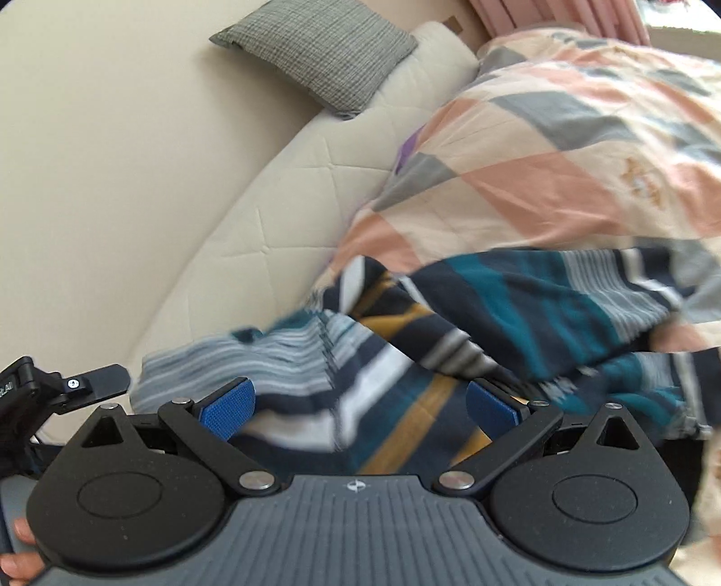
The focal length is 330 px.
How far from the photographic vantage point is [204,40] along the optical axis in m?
0.55

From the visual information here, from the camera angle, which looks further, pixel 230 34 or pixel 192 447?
pixel 230 34

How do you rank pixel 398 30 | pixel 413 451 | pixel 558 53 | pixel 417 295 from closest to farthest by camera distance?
pixel 413 451 < pixel 417 295 < pixel 558 53 < pixel 398 30

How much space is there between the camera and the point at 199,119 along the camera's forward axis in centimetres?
60.6

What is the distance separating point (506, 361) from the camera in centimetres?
22.3

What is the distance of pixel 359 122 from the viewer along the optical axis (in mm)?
661

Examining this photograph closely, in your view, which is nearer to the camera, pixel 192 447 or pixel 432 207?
pixel 192 447

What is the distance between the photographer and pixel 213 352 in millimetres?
202

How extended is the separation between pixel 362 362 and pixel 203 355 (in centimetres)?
10.4

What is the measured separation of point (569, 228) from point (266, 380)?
13.17 inches

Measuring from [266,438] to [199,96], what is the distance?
0.75m

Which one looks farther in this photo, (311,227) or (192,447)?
(311,227)

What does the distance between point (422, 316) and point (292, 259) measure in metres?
0.40

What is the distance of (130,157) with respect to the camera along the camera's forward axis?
0.54 metres

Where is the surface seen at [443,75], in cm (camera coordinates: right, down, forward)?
(23.0, -61.8, 72.9)

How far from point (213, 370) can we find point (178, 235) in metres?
0.57

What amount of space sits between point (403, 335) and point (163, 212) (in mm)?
620

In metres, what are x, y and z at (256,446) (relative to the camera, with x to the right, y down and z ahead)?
(-0.057, 0.079, 0.172)

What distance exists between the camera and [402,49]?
0.69 metres

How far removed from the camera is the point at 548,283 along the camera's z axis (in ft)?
0.92

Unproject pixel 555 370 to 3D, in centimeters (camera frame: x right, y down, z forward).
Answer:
(15.2, 5.0, 22.4)

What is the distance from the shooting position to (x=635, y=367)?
0.685 ft

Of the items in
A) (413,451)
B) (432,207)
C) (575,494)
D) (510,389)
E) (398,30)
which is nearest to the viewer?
(575,494)
